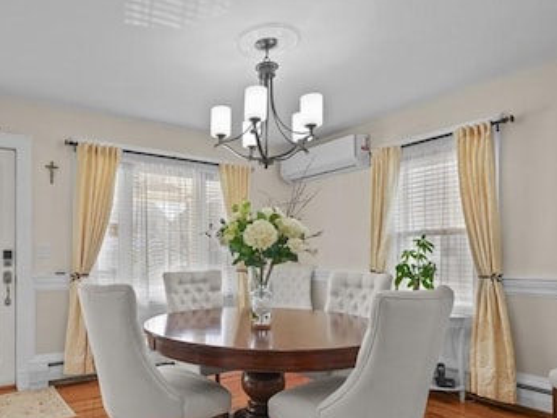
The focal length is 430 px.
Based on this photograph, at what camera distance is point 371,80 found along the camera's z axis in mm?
3531

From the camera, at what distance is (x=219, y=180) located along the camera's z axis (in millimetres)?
4663

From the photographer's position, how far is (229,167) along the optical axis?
468 cm

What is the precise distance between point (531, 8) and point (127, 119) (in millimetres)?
3043

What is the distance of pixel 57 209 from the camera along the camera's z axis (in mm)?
3506

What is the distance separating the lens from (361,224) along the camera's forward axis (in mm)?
4485

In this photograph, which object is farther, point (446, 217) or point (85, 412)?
point (446, 217)

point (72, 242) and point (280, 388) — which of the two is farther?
point (72, 242)

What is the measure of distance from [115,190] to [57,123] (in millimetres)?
749

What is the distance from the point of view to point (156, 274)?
409cm

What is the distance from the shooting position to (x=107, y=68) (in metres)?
3.00

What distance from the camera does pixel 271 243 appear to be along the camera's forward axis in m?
2.32

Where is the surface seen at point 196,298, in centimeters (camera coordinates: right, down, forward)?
(-67, 72, 334)

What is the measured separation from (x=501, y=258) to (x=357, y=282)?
1.10 m

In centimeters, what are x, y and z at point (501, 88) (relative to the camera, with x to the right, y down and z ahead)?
(160, -86, 368)

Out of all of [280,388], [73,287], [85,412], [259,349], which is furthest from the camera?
[73,287]

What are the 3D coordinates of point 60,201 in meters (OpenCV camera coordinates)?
(-1.90, -0.07, 3.53)

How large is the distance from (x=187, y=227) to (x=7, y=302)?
1822mm

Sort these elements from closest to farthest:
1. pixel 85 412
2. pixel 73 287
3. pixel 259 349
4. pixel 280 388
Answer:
pixel 259 349 → pixel 280 388 → pixel 85 412 → pixel 73 287

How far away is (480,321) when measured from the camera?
3.48m

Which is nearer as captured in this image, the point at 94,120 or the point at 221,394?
the point at 221,394

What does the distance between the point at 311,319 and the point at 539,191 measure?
1951 millimetres

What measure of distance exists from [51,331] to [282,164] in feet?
10.1
